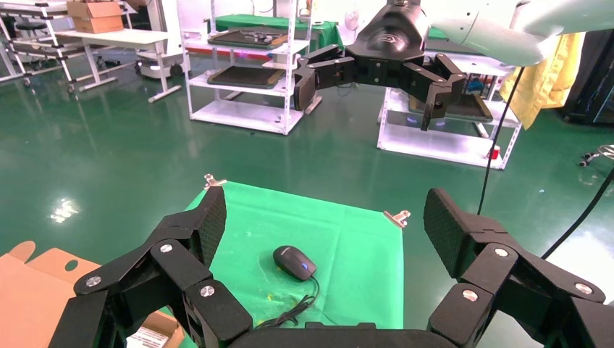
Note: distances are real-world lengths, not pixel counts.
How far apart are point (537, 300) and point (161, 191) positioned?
6.984 feet

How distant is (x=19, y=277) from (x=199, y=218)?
2.639 feet

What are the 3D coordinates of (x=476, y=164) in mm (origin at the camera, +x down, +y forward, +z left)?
(-105, 2412, -1300)

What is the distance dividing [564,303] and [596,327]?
0.041ft

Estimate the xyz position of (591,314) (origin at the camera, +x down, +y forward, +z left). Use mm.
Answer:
(35, 81, -73)

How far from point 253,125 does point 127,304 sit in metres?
2.761

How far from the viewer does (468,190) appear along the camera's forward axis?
2.143 meters

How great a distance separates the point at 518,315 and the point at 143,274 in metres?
0.123

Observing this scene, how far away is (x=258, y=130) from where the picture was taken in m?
2.780

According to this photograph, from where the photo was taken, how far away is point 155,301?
104 millimetres

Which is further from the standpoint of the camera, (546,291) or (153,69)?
(153,69)

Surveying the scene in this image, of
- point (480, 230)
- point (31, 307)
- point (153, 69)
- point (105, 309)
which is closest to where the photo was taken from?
point (105, 309)

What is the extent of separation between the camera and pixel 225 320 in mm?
77

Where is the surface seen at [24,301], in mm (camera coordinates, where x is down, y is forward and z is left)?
(244, 618, 558)

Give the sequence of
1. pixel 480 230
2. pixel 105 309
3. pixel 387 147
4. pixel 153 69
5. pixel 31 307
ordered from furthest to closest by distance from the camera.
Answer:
pixel 153 69 → pixel 387 147 → pixel 31 307 → pixel 480 230 → pixel 105 309

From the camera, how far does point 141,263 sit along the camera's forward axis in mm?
103

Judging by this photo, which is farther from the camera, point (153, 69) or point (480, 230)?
point (153, 69)

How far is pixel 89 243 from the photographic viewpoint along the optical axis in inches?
62.72

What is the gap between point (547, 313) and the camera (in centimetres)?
9.5

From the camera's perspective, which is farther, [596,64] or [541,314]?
[596,64]

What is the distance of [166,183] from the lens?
2049 millimetres

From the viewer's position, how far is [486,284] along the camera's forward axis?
3.49 inches
